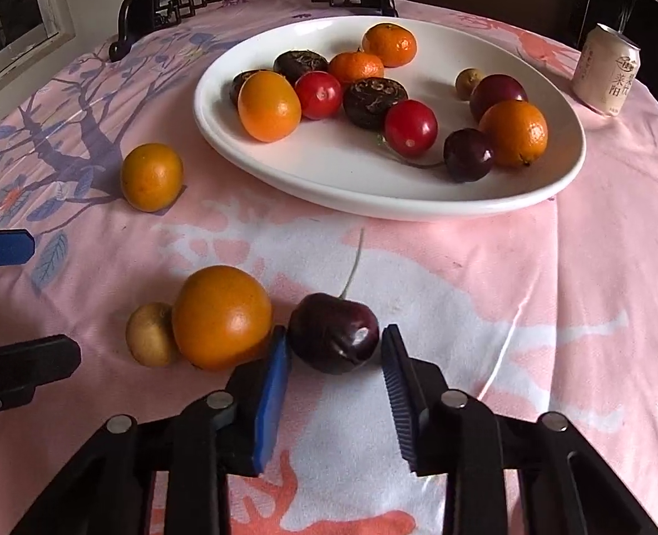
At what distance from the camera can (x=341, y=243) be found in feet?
0.499

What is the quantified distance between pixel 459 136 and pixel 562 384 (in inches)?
4.99

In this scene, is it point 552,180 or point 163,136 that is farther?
point 163,136

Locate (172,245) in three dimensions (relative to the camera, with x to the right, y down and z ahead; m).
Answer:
(-0.077, -0.010, 0.155)

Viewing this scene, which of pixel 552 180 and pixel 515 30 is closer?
pixel 552 180

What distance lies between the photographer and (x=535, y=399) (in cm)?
11.0

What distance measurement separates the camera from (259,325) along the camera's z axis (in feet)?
0.353

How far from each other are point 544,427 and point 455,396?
0.025 meters

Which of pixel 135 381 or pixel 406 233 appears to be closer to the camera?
pixel 135 381

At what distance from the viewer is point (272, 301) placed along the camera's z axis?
138 millimetres

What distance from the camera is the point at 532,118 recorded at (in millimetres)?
145

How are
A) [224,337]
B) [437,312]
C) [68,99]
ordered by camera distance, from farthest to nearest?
[68,99]
[437,312]
[224,337]

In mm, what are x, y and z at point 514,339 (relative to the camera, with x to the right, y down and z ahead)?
(76, 30, 124)

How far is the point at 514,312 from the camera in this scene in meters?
0.131

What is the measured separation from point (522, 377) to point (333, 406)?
0.244 feet

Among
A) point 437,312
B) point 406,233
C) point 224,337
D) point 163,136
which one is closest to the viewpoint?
point 224,337

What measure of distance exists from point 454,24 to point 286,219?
1.356ft

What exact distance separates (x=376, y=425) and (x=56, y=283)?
0.175 meters

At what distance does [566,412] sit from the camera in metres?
0.104

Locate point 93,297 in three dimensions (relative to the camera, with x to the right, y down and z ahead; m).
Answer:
(-0.116, 0.016, 0.140)

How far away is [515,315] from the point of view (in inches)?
5.12

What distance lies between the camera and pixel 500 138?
155 millimetres
